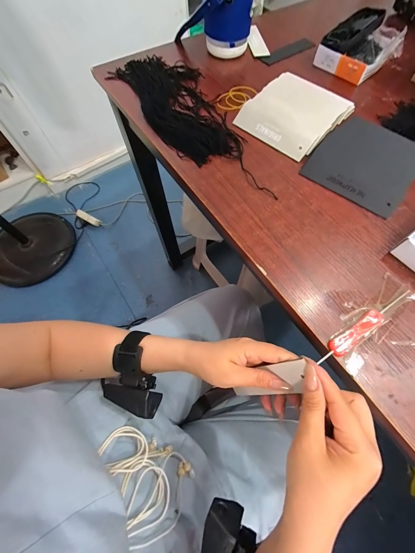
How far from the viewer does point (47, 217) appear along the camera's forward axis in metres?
1.165

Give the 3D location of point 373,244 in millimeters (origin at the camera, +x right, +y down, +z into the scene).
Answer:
(197, -38, 288)

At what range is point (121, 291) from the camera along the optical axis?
41.17 inches

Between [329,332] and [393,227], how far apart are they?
6.59 inches

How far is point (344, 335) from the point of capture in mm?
238

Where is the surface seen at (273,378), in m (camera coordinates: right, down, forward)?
(0.066, 0.101, 0.242)

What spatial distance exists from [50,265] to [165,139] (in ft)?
3.238

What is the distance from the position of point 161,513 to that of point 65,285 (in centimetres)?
101.9

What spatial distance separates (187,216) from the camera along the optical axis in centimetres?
71.0

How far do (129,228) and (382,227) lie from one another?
1098 millimetres

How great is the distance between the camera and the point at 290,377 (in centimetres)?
23.3

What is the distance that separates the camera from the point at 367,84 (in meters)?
0.439

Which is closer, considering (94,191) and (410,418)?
(410,418)

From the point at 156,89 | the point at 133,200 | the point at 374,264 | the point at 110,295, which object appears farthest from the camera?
the point at 133,200

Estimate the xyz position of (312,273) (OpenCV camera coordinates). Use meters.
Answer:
(0.117, -0.003, 0.271)

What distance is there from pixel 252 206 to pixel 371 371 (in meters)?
0.222

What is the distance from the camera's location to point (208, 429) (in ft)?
1.332

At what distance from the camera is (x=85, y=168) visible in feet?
4.197

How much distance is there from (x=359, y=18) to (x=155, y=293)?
95.6 centimetres

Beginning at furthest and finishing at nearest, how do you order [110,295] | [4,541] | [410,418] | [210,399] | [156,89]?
[110,295]
[210,399]
[156,89]
[410,418]
[4,541]

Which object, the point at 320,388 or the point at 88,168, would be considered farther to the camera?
the point at 88,168

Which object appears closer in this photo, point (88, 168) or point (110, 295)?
point (110, 295)

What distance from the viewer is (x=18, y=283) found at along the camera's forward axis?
3.489 feet
